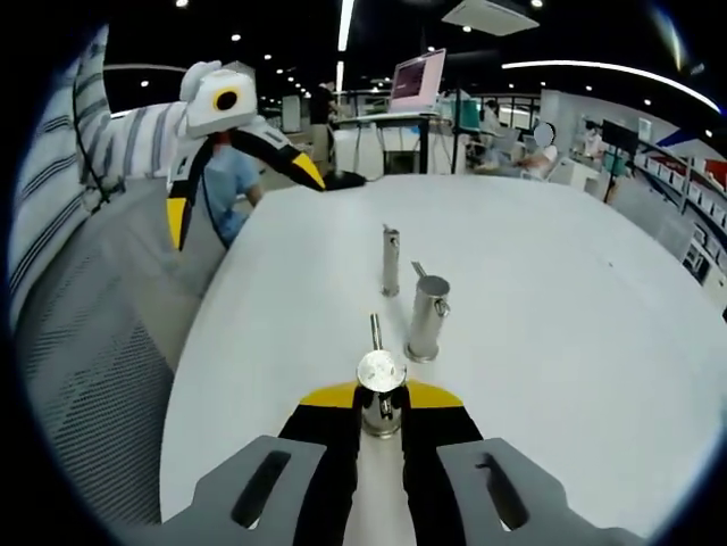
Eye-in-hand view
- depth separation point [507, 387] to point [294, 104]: 395.4cm
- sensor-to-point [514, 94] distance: 360.9cm
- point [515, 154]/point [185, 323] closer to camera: Point [185, 323]
